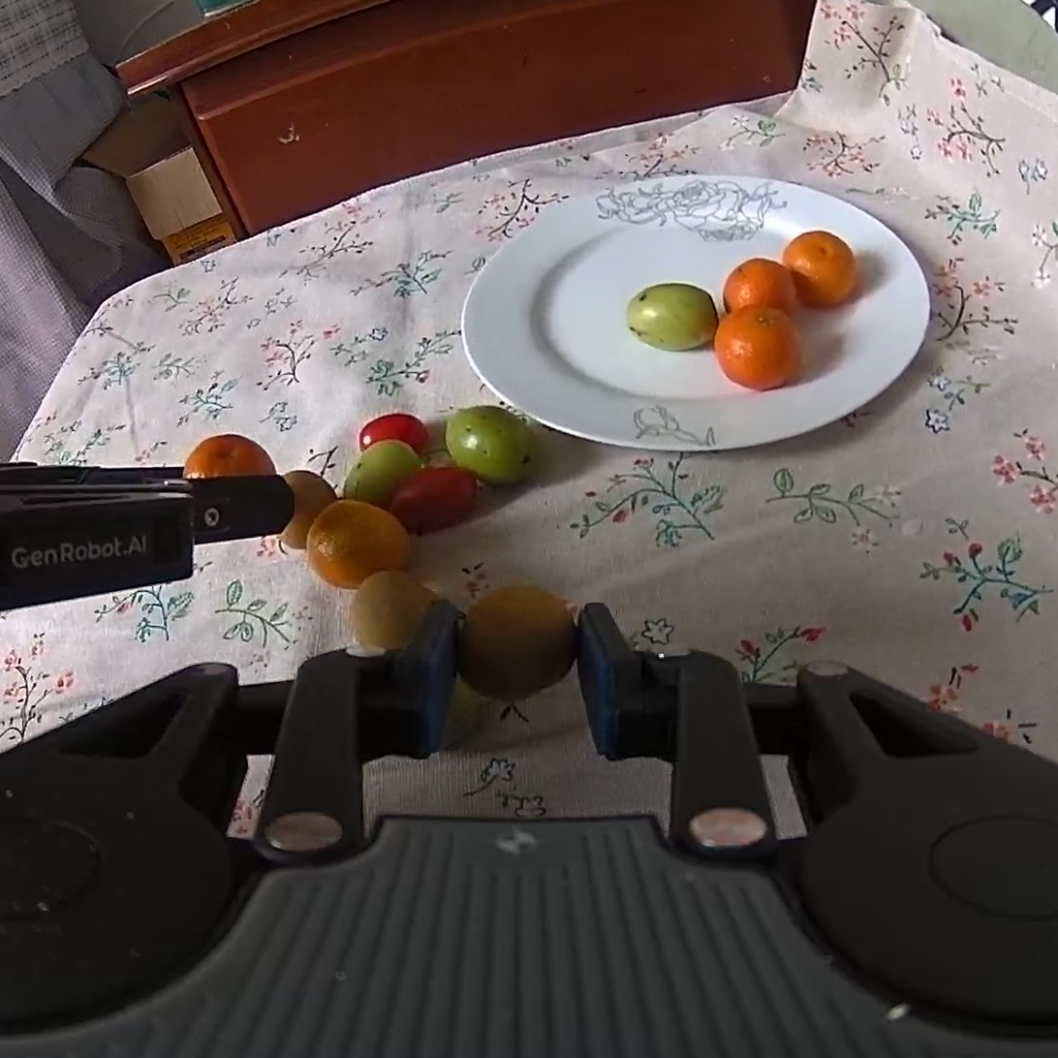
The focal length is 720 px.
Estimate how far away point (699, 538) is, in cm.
22.4
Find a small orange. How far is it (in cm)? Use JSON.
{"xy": [823, 264], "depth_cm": 26.8}
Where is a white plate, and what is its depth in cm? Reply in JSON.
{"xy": [543, 325], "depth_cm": 31.4}
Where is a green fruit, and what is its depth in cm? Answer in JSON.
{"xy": [667, 316], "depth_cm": 27.1}
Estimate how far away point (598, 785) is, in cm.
17.4
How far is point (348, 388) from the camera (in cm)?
32.2
